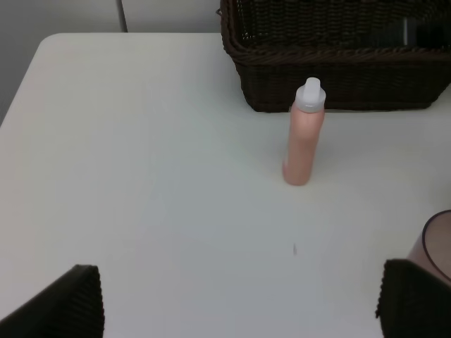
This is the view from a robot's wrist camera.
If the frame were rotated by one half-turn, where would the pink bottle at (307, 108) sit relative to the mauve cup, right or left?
Right.
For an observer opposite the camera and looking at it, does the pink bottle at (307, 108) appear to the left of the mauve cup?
No.
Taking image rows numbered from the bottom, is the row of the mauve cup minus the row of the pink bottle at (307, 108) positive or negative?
Negative.
